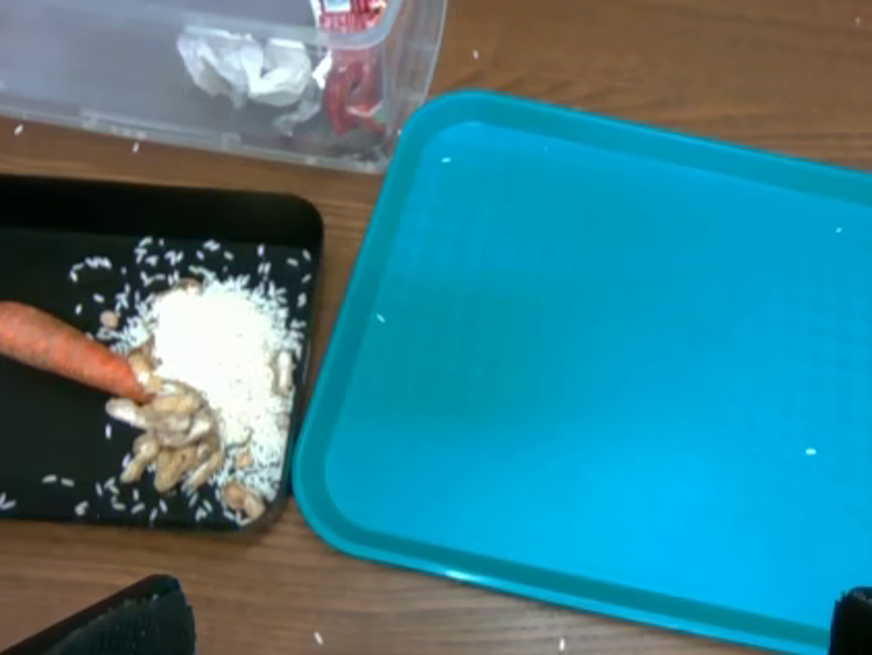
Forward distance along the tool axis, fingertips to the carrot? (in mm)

246 millimetres.

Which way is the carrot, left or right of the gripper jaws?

Left.

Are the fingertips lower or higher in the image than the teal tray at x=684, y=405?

Lower.

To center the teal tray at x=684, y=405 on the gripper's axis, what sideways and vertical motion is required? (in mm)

Right 97 millimetres, down 112 millimetres.

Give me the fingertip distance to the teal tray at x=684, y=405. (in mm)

304 millimetres.

